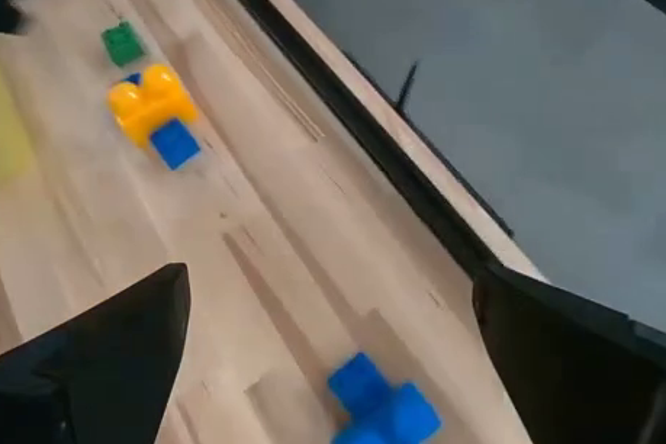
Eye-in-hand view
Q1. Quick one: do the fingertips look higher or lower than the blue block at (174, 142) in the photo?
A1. lower

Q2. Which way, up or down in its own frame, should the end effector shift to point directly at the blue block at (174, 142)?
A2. down

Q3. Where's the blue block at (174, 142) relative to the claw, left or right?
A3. left

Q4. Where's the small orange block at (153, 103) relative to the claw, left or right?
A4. left

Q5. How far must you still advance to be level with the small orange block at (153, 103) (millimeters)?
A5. 311 millimeters

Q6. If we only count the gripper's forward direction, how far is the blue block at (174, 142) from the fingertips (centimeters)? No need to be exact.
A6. 31 centimeters

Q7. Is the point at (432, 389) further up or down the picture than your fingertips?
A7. down

